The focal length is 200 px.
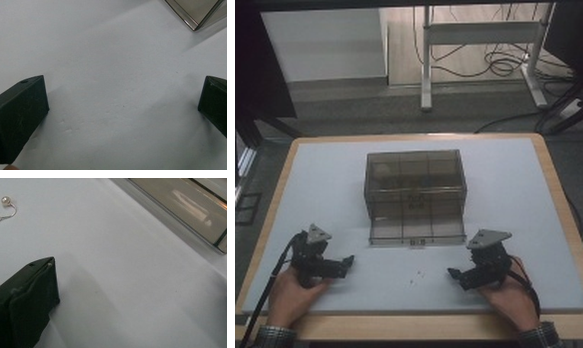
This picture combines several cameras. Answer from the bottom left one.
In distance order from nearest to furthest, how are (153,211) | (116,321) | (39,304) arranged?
(39,304) < (116,321) < (153,211)

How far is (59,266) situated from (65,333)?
36 mm

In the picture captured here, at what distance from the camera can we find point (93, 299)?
0.334 feet

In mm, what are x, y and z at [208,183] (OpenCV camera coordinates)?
(65, -55, 129)

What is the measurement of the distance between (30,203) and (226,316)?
132 mm

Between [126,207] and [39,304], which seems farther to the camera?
[126,207]

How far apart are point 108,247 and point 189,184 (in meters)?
0.054

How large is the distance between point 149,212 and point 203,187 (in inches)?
1.62

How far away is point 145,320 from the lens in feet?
0.314

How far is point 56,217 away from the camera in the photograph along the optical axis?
0.125 meters

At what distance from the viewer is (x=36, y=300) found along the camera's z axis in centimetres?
7.1

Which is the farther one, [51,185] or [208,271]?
[51,185]

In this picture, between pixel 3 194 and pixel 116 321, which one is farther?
pixel 3 194

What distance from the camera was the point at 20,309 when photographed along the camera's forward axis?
0.205 feet

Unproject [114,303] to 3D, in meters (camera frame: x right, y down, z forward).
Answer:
(0.001, 0.020, 0.100)

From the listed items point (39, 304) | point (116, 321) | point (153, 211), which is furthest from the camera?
point (153, 211)

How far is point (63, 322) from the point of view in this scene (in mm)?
98

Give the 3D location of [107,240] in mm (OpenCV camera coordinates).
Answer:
(-3, -13, 116)

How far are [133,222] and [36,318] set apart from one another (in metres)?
0.076

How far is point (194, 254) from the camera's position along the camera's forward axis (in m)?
0.109

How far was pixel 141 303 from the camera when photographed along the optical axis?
0.099 metres

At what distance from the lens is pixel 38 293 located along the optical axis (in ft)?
0.240
